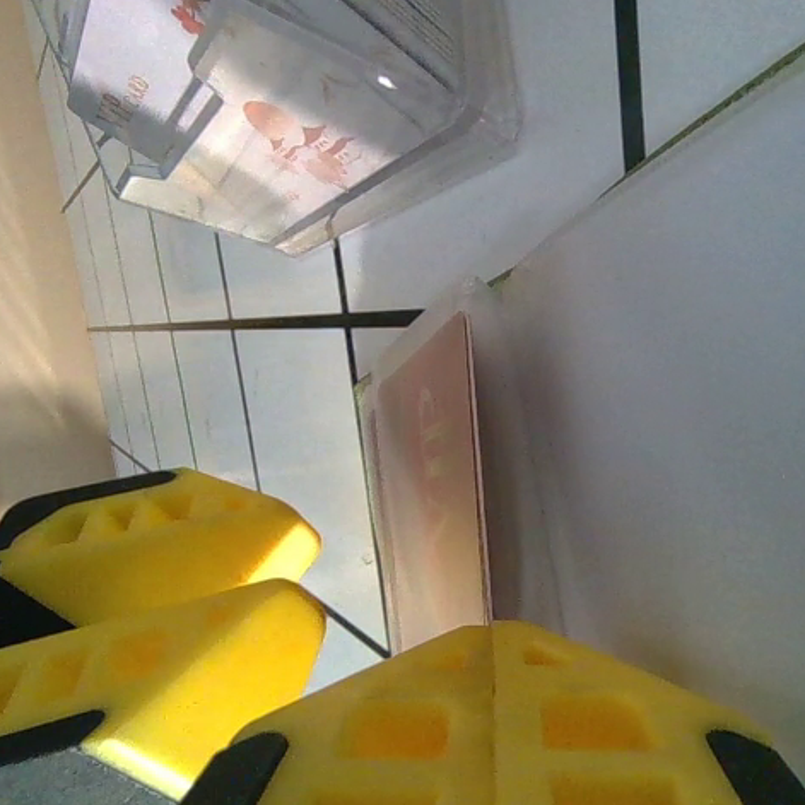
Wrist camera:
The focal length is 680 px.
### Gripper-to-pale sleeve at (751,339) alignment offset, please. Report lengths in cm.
3.4 cm right, then 4.2 cm up

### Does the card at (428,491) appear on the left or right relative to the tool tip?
left

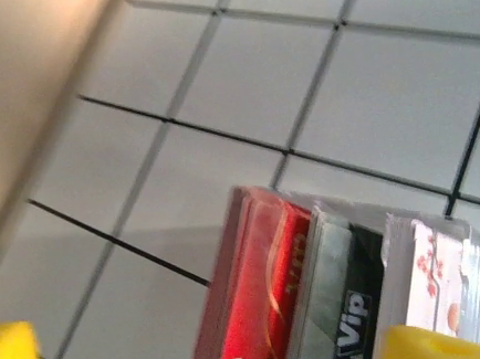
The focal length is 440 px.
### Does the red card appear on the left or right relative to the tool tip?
right

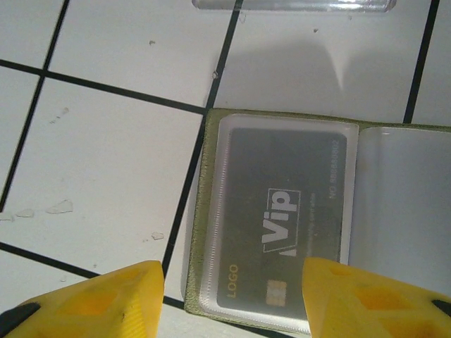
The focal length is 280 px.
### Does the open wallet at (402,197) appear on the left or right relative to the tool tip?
right

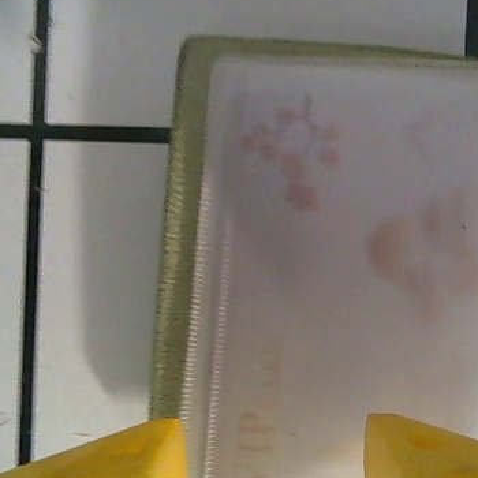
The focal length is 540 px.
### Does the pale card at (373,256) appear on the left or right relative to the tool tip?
right

